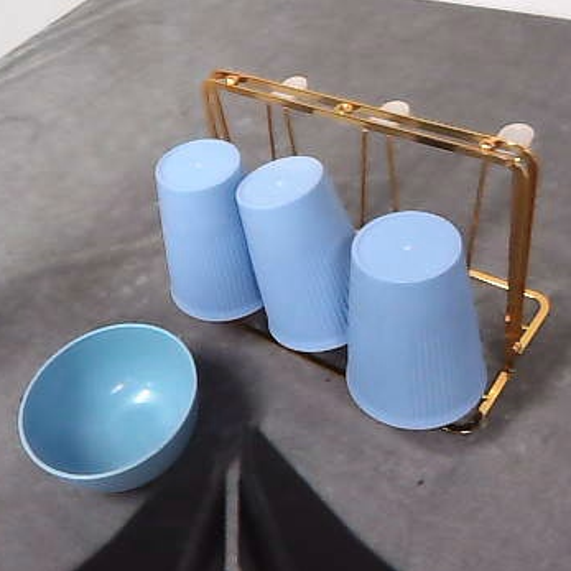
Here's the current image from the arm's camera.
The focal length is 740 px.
[INFO] the cup at 415,346 physical width (millimeters): 67
[INFO] distance camera to the bowl (millimeters): 535
[INFO] camera-to-cup at 415,346 distance (millimeters): 394
[INFO] range the cup at 415,346 to the bowl at 107,412 (millimeters): 241
